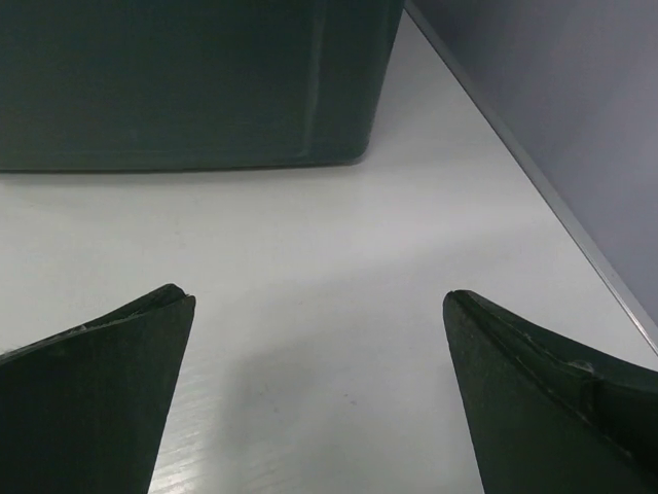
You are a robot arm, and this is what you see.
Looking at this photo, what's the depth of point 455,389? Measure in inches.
8.1in.

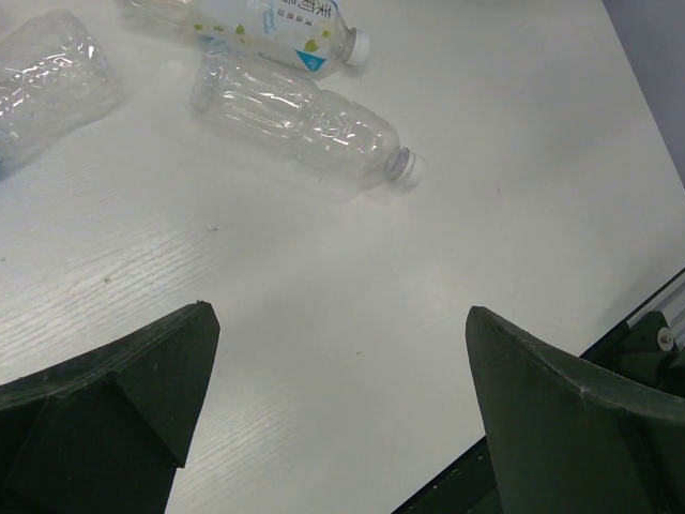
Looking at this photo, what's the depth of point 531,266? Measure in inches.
20.3in.

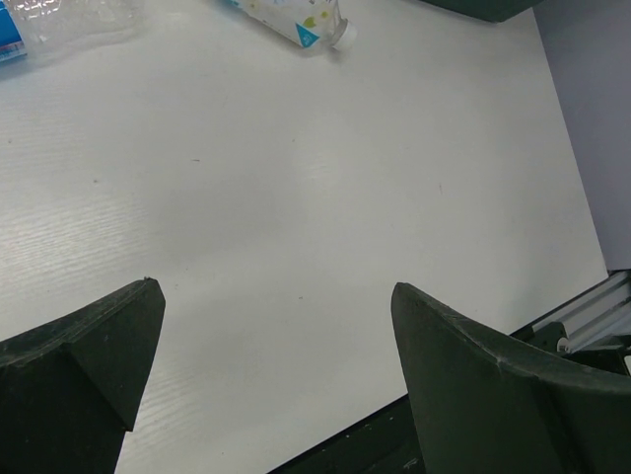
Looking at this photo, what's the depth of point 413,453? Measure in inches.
19.0in.

